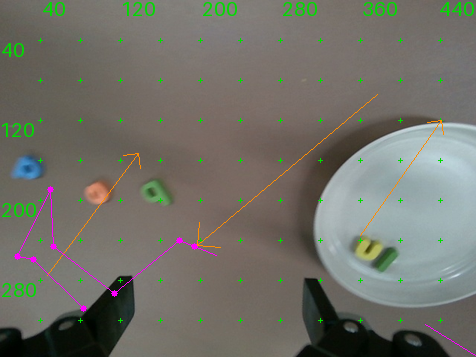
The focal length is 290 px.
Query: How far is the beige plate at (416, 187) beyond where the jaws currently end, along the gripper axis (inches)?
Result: 4.8 in.
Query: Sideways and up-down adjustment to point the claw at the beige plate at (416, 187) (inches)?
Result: Right by 7.3 in, then up by 1.5 in.
